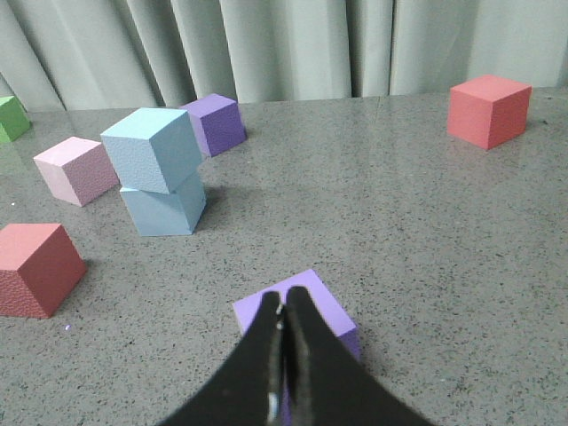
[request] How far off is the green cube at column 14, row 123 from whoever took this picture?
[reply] 76.7 cm
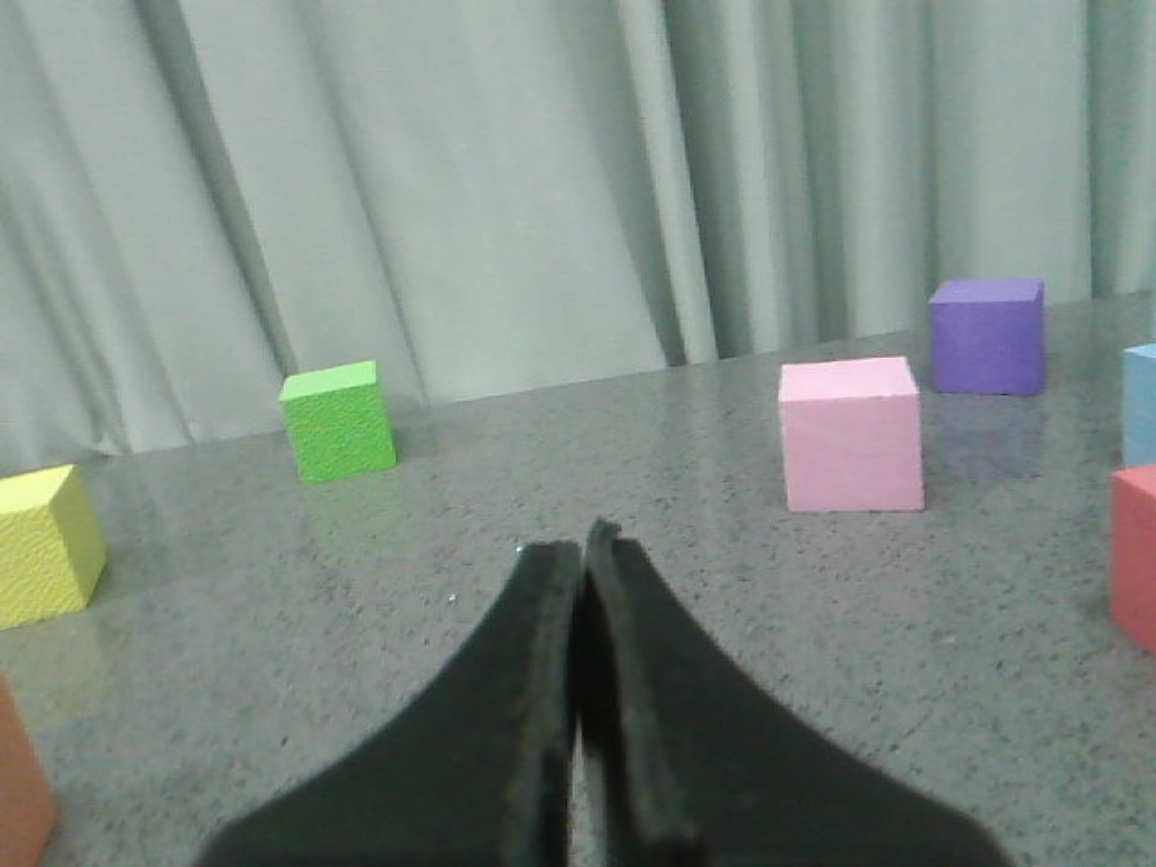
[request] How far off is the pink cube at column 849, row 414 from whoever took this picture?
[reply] 41.6 cm
